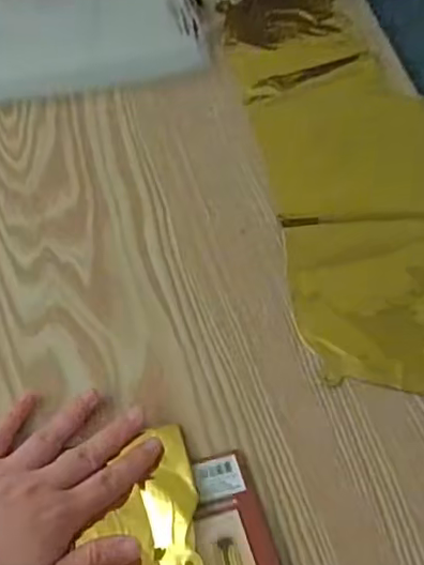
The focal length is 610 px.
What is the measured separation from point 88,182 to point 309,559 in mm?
300

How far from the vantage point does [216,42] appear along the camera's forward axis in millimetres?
548

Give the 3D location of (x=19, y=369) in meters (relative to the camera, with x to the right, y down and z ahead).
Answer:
(-0.122, 0.055, 0.375)

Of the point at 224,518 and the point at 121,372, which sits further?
the point at 121,372

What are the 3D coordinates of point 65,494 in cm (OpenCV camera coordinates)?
(-7.9, 11.6, 31.6)

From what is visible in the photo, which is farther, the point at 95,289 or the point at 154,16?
the point at 154,16

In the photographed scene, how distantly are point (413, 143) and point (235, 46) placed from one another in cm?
16.6

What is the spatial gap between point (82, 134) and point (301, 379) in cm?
24.9

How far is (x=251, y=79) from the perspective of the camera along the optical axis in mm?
531

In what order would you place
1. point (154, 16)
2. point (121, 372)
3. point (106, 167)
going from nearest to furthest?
point (121, 372) → point (106, 167) → point (154, 16)

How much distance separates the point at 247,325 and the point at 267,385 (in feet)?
0.14

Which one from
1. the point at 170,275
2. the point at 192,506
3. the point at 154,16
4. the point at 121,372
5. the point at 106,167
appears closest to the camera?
the point at 192,506

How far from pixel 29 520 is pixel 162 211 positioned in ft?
0.80

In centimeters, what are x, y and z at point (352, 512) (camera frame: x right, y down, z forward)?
(8.4, 13.7, 35.9)

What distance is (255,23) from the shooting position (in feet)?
1.88

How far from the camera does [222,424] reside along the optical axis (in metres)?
0.38

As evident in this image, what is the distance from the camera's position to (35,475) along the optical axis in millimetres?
318

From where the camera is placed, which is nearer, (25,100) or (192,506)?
(192,506)

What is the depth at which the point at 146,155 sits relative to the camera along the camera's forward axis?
1.585 feet

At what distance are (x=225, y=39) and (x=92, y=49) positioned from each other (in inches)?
4.38

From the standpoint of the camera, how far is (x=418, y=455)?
1.258 ft

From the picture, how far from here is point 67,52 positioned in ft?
1.72

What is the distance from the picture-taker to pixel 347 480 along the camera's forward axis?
369 mm
